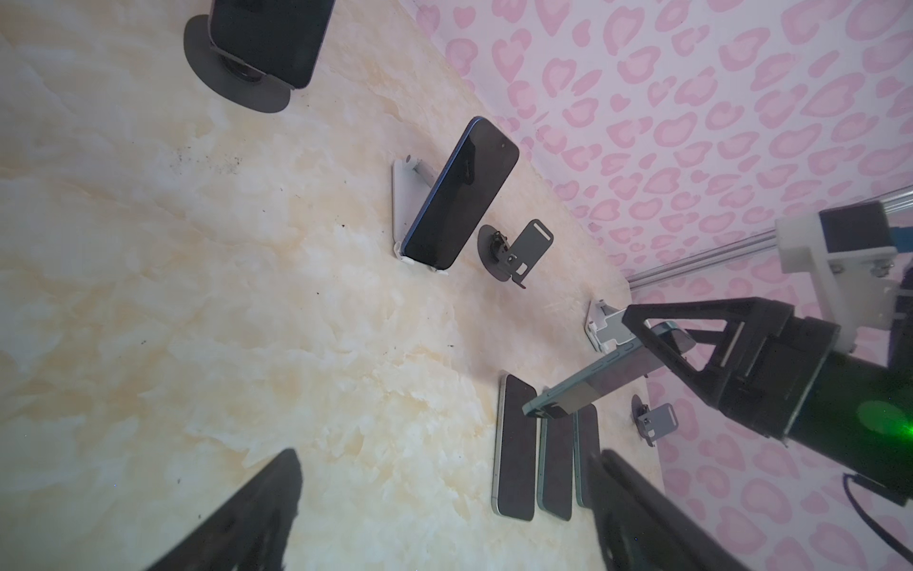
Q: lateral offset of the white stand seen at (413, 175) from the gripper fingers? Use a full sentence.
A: Compared with the fingertips, the white stand seen at (413, 175) sits off to the side by 3.3 cm to the left.
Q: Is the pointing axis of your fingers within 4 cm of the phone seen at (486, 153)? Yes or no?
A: No
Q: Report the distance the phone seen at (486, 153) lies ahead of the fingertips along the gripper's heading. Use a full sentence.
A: Only counting the approach direction, the phone seen at (486, 153) is forward of the fingertip plane by 27.0 cm.
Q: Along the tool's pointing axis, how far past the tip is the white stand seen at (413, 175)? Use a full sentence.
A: The axial distance from the jaws to the white stand seen at (413, 175) is 35.4 cm.
